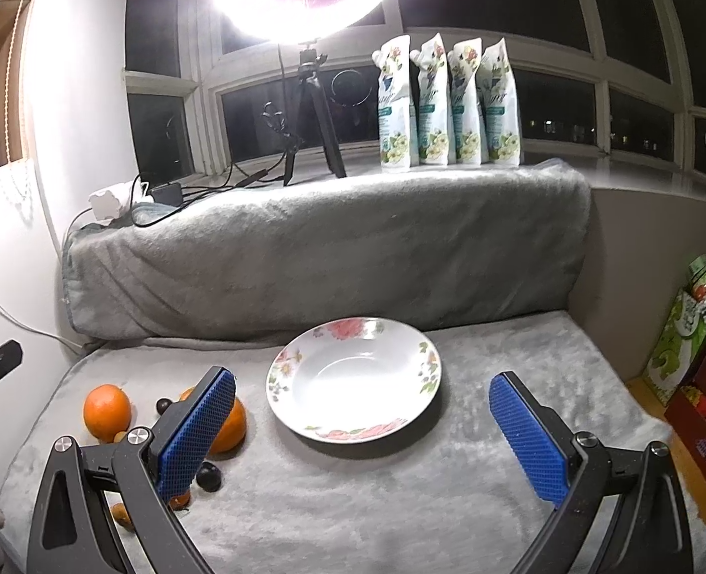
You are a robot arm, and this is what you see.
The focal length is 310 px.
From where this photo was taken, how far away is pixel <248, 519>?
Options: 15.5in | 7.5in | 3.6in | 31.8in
7.5in

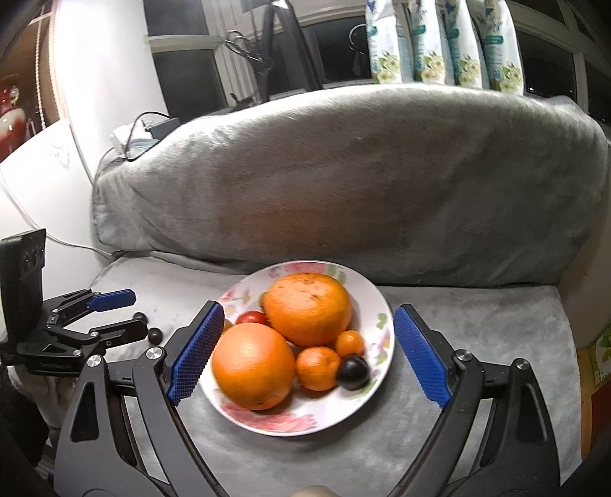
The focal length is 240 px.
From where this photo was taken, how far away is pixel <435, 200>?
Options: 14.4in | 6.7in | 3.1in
6.7in

